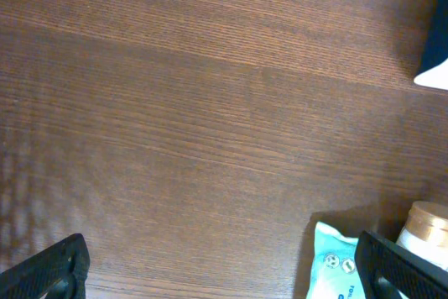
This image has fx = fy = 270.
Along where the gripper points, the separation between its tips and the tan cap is 11.5 centimetres.
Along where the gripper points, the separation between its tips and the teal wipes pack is 10.7 centimetres.
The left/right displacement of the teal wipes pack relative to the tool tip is 10.9 centimetres to the right.
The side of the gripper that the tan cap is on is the right.
